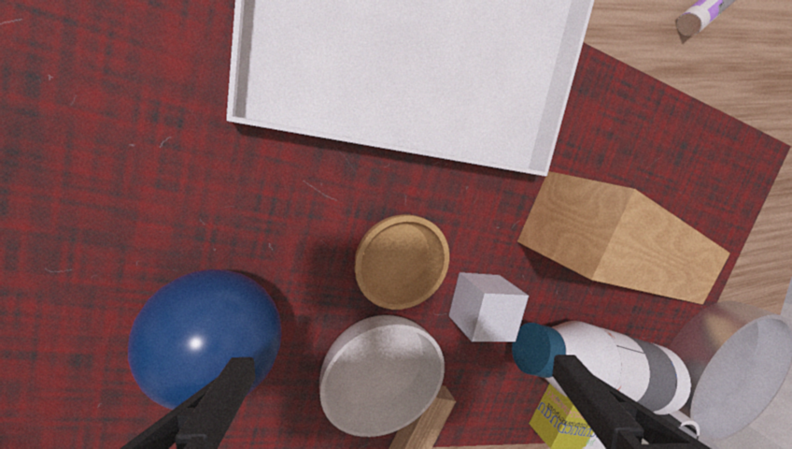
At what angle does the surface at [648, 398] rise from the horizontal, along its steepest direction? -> 12°
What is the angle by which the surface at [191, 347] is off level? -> 23°
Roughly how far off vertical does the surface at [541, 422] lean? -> 0°
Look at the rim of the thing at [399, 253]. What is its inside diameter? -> 4.5 cm
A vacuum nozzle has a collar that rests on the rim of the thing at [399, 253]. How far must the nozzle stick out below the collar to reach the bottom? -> 1.1 cm
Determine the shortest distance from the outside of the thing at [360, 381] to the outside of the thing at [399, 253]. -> 0.5 cm
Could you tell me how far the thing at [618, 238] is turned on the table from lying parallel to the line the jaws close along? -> 21°
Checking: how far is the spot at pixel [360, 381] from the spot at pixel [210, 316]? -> 10.7 cm
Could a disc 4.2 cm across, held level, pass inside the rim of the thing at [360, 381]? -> Yes
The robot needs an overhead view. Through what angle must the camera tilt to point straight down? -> 24°
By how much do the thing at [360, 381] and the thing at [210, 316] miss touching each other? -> 2.8 cm
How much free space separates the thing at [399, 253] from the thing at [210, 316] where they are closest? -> 4.0 cm
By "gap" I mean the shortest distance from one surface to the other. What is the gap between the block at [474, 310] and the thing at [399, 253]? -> 1.8 cm
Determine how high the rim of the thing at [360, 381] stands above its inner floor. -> 1.7 cm
